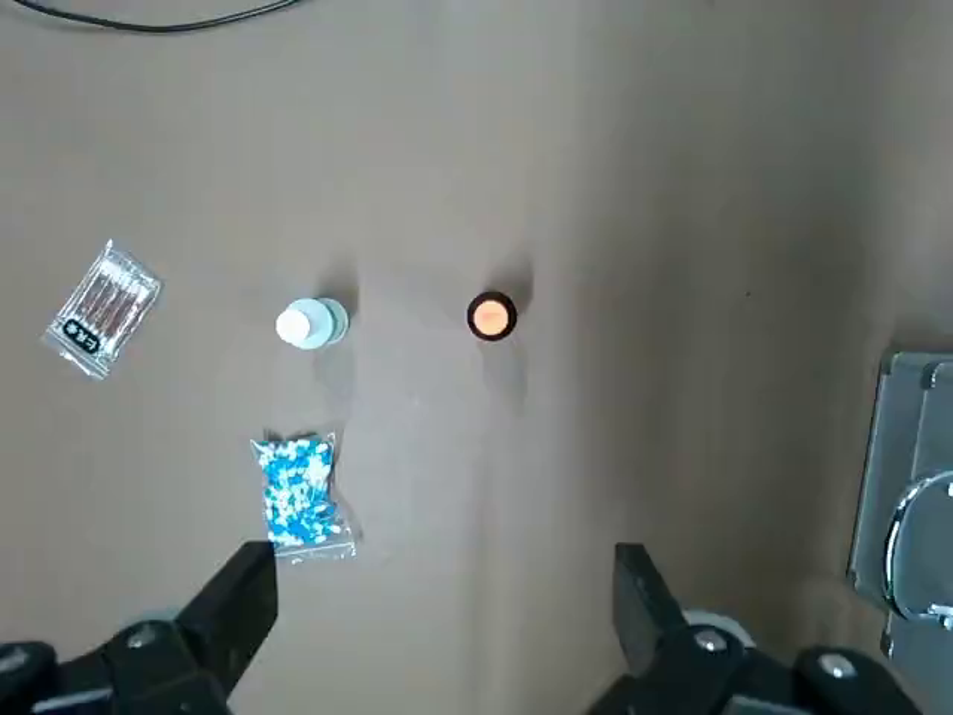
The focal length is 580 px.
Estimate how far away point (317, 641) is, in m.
0.628
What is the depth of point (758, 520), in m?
0.589
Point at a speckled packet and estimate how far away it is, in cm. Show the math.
Pixel: (107, 306)
Edges: (75, 290), (132, 331)
Apparent span = √((132 − 75)² + (331 − 290)²) = 70 px
Real span ≈ 7.3 cm
Distance from the camera = focal length × real span ÷ apparent span = 580 × 7.3 ÷ 70 = 60.5 cm
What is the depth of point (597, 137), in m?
0.557
